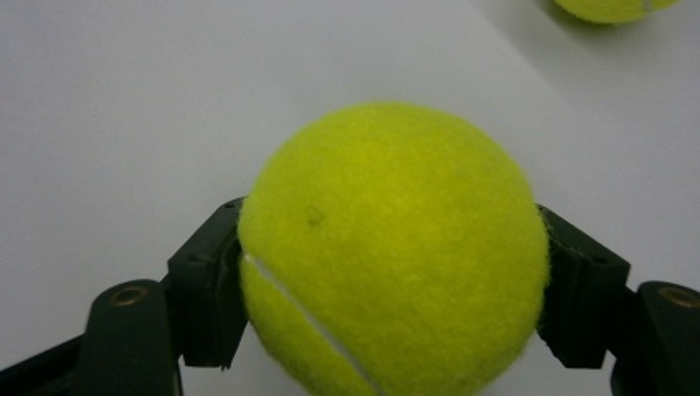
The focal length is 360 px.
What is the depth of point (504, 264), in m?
0.062
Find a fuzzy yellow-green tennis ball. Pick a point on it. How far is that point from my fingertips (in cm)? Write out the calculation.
Where the fingertips would meet: at (377, 218), depth: about 11.2 cm
Fuzzy yellow-green tennis ball: at (395, 269), depth: about 5.8 cm
Ahead = object depth - fingertip depth = 5.8 - 11.2 = -5.4 cm
Right of the fingertips: about -0.1 cm
Down from the fingertips: about 0.5 cm
Straight-line distance = sqrt(ahead^2 + right^2 + down^2) = sqrt((-5.4)^2 + (-0.1)^2 + 0.5^2) = 5.4 cm
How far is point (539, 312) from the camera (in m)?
0.068
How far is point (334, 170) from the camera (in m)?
0.065
